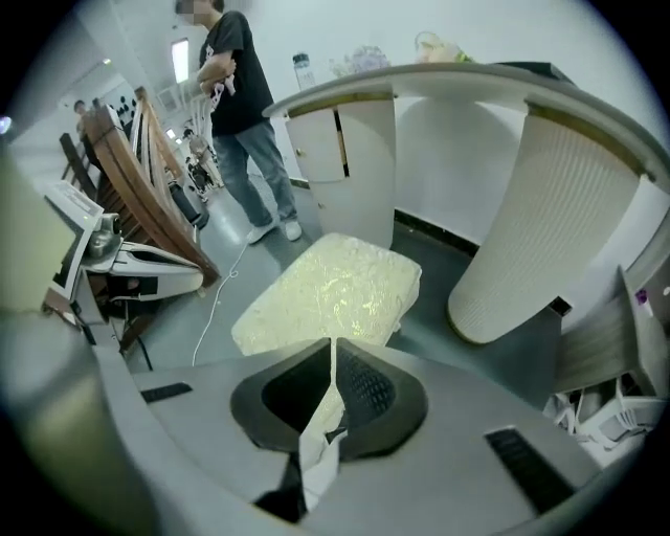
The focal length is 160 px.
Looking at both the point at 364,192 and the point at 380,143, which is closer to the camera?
the point at 380,143

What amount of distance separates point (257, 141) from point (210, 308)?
3.395ft

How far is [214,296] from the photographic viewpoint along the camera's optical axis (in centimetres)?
89.2

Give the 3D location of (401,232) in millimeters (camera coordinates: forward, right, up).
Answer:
(960, 420, 195)

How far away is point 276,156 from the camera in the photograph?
833 millimetres

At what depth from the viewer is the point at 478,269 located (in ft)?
1.313

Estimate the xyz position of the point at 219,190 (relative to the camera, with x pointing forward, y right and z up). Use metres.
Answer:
(3.184, -2.875, 1.812)

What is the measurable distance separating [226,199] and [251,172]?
1.120 metres

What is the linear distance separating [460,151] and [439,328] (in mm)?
769

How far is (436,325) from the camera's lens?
566mm

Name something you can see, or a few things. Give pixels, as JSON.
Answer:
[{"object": "stool", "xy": [330, 288]}]

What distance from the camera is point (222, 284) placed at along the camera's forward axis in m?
0.958

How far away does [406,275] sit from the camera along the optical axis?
11.51 inches

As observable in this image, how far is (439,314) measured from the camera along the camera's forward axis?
23.21 inches

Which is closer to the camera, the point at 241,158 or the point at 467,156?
the point at 467,156

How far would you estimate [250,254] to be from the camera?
1.123 m

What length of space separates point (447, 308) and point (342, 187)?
650 millimetres

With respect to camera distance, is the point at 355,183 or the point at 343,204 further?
the point at 343,204
